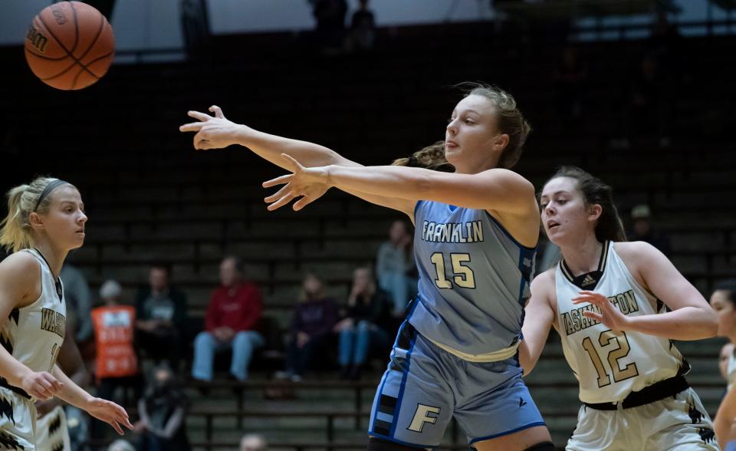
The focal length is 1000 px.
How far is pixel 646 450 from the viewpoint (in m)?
3.83

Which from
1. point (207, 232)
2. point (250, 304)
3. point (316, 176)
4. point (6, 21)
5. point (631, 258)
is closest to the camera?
point (316, 176)

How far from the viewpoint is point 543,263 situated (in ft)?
32.1

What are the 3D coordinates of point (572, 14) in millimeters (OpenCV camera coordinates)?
(3013, -3104, 14727)

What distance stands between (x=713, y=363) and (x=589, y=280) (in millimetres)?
6152

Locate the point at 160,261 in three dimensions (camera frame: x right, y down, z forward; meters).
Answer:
(-2.52, 0.44, 12.13)

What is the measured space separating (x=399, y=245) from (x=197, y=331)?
2.26 metres

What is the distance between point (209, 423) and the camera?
9.44 meters

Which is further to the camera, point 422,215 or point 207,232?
point 207,232

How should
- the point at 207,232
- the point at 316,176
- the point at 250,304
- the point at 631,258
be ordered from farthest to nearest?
the point at 207,232
the point at 250,304
the point at 631,258
the point at 316,176

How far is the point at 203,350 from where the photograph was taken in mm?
9797

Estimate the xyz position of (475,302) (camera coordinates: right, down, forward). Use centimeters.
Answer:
(39, 28, 358)

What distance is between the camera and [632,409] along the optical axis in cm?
388

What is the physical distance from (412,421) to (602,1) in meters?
11.7

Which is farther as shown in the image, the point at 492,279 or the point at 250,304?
the point at 250,304

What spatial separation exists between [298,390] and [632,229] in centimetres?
384

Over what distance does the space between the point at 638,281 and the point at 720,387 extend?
17.8 ft

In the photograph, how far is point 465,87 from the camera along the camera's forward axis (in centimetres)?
1316

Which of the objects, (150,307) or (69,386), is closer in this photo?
(69,386)

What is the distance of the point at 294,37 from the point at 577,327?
1346 cm

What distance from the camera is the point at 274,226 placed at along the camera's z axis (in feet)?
41.5

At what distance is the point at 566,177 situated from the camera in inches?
164

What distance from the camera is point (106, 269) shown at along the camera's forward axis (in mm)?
12297
